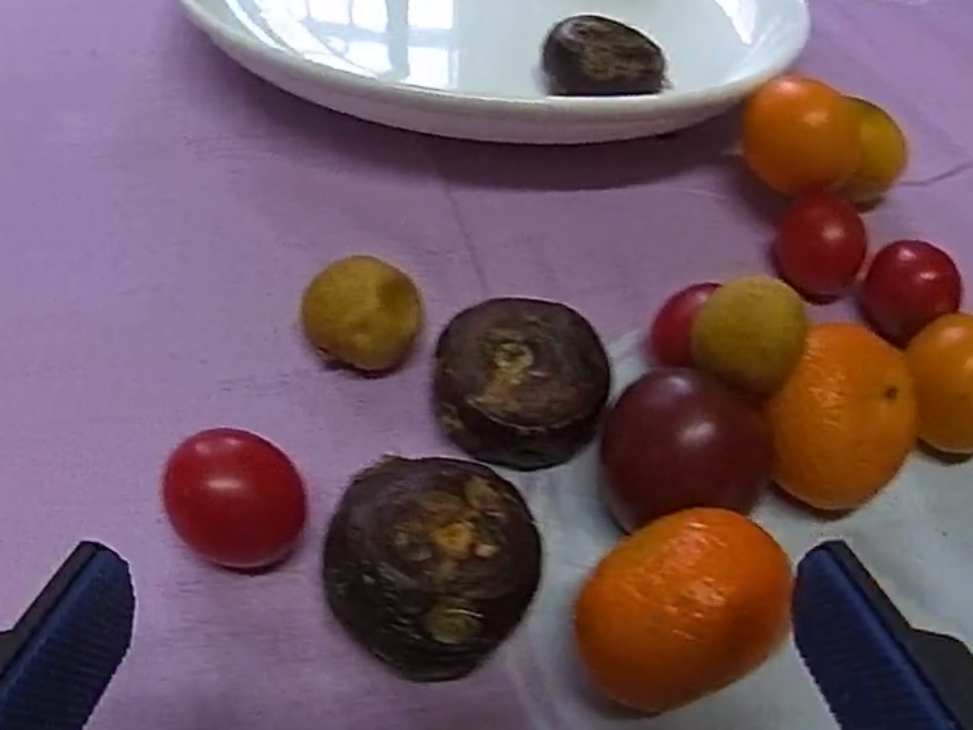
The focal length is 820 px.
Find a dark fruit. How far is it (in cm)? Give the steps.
Location: (432, 565)
Endpoints: (332, 517), (524, 613)
Size in pixels = sqrt((524 - 332)^2 + (613 - 517)^2) = 215 px
Real size ≈ 4.1 cm
Distance = focal length * real size / size in pixels = 820 * 4.1 / 215 = 15.6 cm
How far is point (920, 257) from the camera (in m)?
0.21
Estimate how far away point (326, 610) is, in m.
0.16
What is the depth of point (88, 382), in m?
0.19
